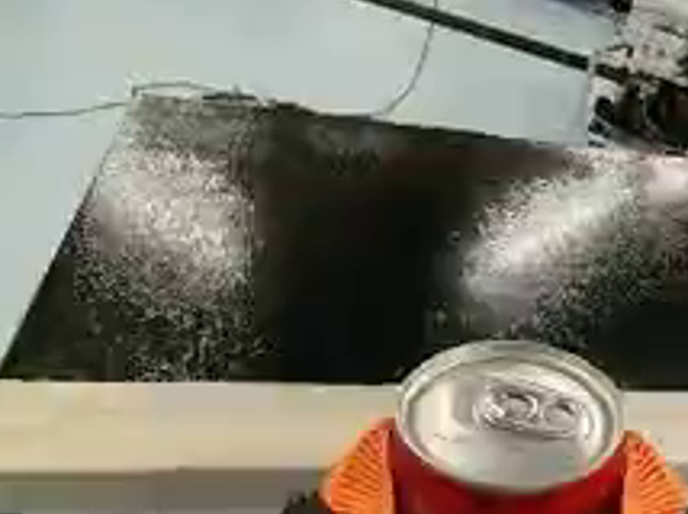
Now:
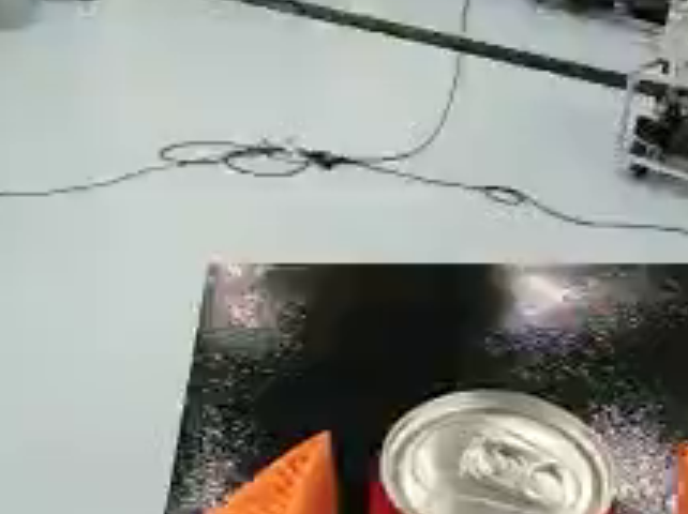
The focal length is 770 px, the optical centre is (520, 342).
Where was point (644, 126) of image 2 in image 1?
[604, 107]
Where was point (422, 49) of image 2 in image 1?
[396, 17]
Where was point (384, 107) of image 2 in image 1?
[353, 68]
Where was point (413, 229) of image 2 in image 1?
hidden
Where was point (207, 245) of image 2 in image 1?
hidden
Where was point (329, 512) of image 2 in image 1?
moved
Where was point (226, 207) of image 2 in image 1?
hidden
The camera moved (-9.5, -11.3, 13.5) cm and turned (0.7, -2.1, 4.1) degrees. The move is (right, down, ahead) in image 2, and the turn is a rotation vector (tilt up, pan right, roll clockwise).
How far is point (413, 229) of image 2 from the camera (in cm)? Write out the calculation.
In image 1: hidden, so can't triangulate
Estimated depth ≈ 231.5 cm
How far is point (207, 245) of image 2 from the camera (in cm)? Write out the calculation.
In image 1: hidden, so can't triangulate
Estimated depth ≈ 204.5 cm
